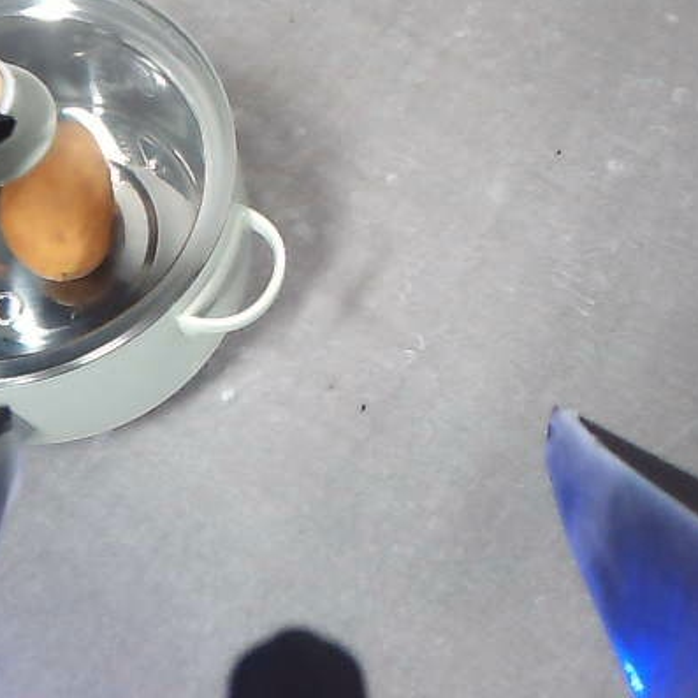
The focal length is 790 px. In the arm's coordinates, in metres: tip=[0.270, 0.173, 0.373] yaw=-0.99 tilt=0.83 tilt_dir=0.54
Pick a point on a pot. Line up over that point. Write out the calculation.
Pot: pixel (132, 384)
Where the gripper would land: (248, 596)
Error right in the image ≈ -0.066 m
Error up in the image ≈ 0.097 m
Image right, in the arm's axes = (cos(yaw), sin(yaw)) = (cos(-0.99), sin(-0.99)) = (0.549, -0.836)
Image up, in the arm's axes = (-sin(yaw), cos(yaw)) = (0.836, 0.549)
Move = error right × image right + error up × image up = -0.066 × (0.549, -0.836) + 0.097 × (0.836, 0.549) = (0.045, 0.108) m
Goal = tip + move = (0.270, 0.173) + (0.045, 0.108) = (0.315, 0.281) m
Length of the move = √(0.045² + 0.108²) = 0.117 m
Lined up before the move (within 0.02 m)? 0.117 ≥ 0.02, so no
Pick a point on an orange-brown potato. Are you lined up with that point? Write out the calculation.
Orange-brown potato: pixel (57, 199)
Where the gripper would land: (248, 596)
Error right in the image ≈ -0.113 m
Error up in the image ≈ 0.192 m
Image right, in the arm's axes = (cos(yaw), sin(yaw)) = (cos(-0.99), sin(-0.99)) = (0.549, -0.836)
Image up, in the arm's axes = (-sin(yaw), cos(yaw)) = (0.836, 0.549)
Move = error right × image right + error up × image up = -0.113 × (0.549, -0.836) + 0.192 × (0.836, 0.549) = (0.098, 0.200) m
Goal = tip + move = (0.270, 0.173) + (0.098, 0.200) = (0.368, 0.373) m
Length of the move = √(0.098² + 0.200²) = 0.223 m
Lined up (within 0.02 m)? 0.223 ≥ 0.02, so no
